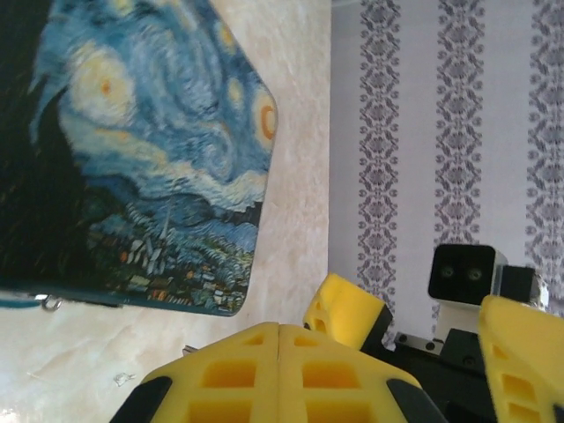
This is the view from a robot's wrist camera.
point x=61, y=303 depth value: 16.8 centimetres.
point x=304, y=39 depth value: 47.4 centimetres.
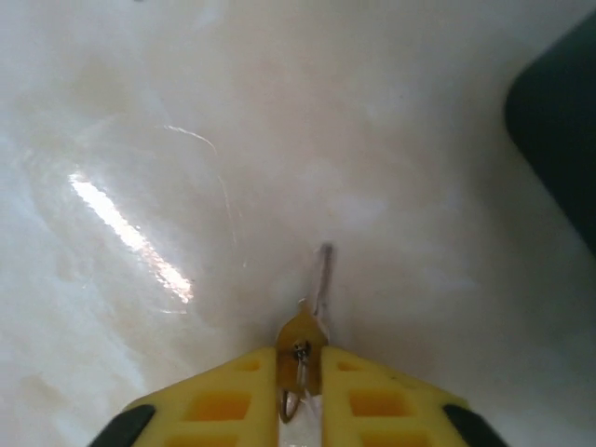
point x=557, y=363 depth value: 9.5 centimetres.
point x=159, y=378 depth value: 9.3 centimetres.
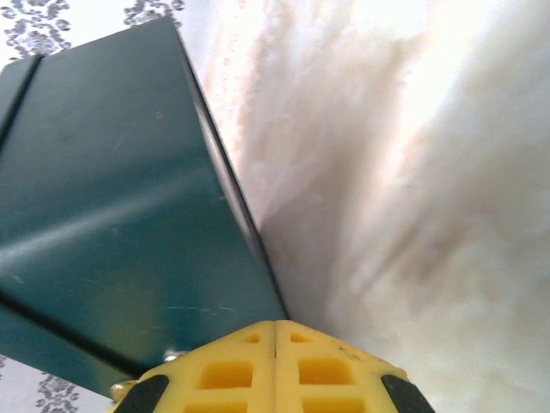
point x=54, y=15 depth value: 41.4 centimetres.
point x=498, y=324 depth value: 10.2 centimetres.
